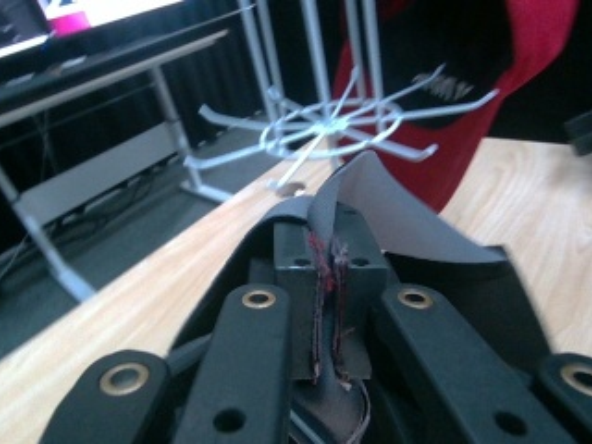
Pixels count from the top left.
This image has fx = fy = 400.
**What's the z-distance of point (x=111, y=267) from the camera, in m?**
It's 1.655m away.

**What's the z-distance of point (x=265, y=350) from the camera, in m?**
It's 0.061m away.

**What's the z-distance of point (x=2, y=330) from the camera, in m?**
It's 1.442m away.

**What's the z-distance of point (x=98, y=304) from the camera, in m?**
It's 0.503m away.

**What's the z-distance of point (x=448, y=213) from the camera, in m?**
It's 0.521m away.

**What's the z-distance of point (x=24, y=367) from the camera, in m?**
It's 0.435m away.

